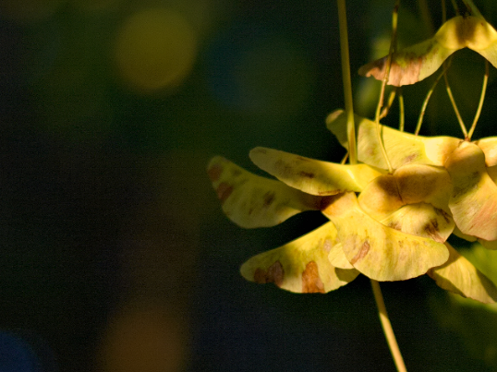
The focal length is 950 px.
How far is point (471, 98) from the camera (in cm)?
42.0
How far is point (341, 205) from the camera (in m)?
0.310
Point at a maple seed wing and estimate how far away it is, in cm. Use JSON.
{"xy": [313, 173], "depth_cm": 30.8}
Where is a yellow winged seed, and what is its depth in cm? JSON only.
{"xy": [480, 43], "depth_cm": 31.5}
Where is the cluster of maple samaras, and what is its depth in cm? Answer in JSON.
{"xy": [405, 186], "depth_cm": 30.0}
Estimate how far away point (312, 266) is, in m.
0.318
